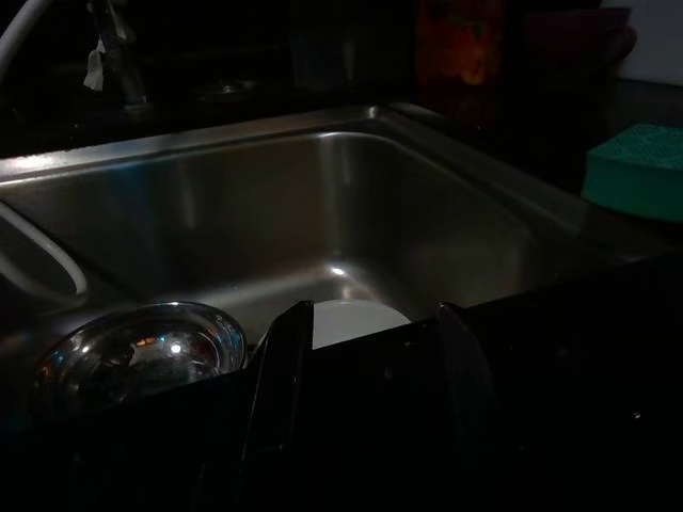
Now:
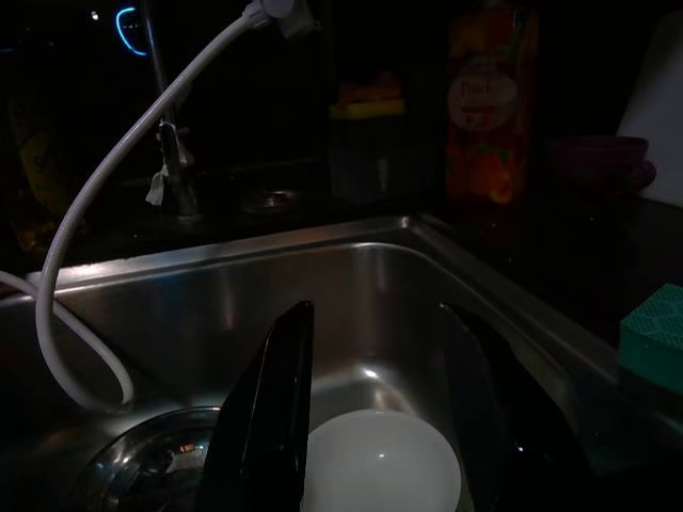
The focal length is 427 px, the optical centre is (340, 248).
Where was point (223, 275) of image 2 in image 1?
[180, 169]
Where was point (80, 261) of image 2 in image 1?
[15, 153]
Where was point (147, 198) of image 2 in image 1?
[86, 83]
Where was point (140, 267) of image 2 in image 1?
[84, 159]
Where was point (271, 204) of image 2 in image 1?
[228, 91]
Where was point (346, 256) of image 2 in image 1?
[309, 147]
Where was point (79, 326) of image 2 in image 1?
[22, 222]
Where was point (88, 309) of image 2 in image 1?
[29, 204]
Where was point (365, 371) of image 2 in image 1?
[332, 269]
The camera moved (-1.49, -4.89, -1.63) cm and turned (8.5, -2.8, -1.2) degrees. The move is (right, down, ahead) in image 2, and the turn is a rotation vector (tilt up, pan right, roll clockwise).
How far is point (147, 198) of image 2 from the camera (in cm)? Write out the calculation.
Match in image 1: (86, 83)
Lens distortion: small
Without the rotation = (86, 83) rotated by (-8.5, 2.8, 1.2) degrees = (126, 151)
Disparity in y = 151 - 198 = -47 px
Pixels from centre = 151 - 248 = -97 px
Depth = (focal length · move down - pixels from centre · move ahead) / disparity = (427 · (-4.89) - (-97) · (-1.63)) / (-47) = (-2088.03 - 158.11) / (-47) = -2246.14 / (-47) = 47.8 cm
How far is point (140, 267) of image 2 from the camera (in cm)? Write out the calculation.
Match in image 1: (84, 159)
Lens distortion: small
Without the rotation = (84, 159) rotated by (-8.5, 2.8, 1.2) degrees = (117, 220)
Disparity in y = 220 - 267 = -47 px
Pixels from centre = 220 - 248 = -28 px
Depth = (focal length · move down - pixels from centre · move ahead) / disparity = (427 · (-4.89) - (-28) · (-1.63)) / (-47) = (-2088.03 - 45.64) / (-47) = -2133.67 / (-47) = 45.4 cm
